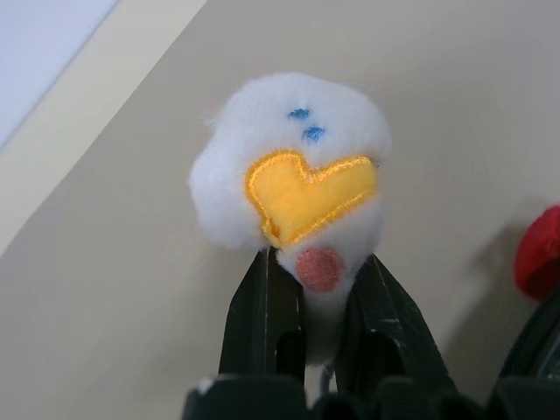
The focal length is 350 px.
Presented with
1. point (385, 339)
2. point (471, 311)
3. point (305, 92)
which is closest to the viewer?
point (385, 339)

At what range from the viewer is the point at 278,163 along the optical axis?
0.244 feet

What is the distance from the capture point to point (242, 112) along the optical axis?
0.265 feet

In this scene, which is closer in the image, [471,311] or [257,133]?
[257,133]

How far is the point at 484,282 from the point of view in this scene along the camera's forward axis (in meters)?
0.122

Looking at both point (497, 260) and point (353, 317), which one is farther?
point (497, 260)

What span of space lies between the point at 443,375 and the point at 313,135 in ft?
0.173

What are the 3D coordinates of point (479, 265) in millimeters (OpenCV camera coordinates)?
(72, 20, 124)

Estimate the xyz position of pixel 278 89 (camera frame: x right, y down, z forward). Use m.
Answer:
(-0.001, -0.030, 0.085)

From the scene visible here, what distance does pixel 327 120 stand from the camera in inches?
3.10

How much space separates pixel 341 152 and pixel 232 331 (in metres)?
0.042

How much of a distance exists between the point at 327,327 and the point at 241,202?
3.2cm

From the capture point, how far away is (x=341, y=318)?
0.226ft

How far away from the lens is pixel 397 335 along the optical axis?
61mm

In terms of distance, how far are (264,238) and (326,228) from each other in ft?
0.051

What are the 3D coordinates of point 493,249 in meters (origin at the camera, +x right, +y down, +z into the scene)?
(0.077, 0.014, 0.124)

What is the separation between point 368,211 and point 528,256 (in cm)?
7.3

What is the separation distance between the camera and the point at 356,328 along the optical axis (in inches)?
2.49

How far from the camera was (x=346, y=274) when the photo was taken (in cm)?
6.7

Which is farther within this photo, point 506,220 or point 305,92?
point 506,220

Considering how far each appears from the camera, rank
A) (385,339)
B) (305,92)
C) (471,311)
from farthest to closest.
(471,311)
(305,92)
(385,339)

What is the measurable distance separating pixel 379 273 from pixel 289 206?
2.4 cm

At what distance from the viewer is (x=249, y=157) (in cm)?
7.6
